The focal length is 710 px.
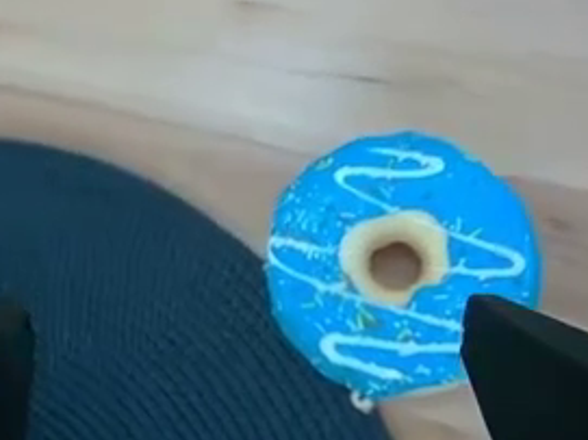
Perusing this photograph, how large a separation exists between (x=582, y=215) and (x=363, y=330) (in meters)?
0.085

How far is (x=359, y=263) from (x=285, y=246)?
0.076ft

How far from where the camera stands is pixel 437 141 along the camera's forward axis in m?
0.230

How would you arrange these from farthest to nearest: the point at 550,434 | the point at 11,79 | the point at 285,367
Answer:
the point at 11,79, the point at 285,367, the point at 550,434

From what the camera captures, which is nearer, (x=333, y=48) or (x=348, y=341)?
(x=348, y=341)

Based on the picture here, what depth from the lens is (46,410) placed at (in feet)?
0.832

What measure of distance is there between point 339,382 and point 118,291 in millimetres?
88

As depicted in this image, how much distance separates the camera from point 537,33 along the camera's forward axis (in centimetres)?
25.5

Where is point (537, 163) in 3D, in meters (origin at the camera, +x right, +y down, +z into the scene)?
(0.079, -0.019, 0.250)

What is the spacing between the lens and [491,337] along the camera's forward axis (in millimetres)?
103

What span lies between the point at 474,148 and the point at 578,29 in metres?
0.053

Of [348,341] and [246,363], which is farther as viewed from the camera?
[246,363]

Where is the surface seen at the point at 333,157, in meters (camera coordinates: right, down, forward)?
(0.011, -0.020, 0.228)

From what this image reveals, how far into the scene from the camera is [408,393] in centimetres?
24.5

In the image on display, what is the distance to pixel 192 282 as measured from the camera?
0.254m

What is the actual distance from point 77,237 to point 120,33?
83 mm

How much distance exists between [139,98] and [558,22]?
150 millimetres

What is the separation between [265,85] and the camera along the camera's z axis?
0.262m

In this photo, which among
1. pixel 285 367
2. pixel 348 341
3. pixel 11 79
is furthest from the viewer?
pixel 11 79

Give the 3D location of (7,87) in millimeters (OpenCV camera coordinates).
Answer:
(-118, -54, 273)

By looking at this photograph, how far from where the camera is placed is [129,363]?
25.3cm

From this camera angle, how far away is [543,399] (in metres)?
0.092

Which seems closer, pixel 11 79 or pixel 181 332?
pixel 181 332
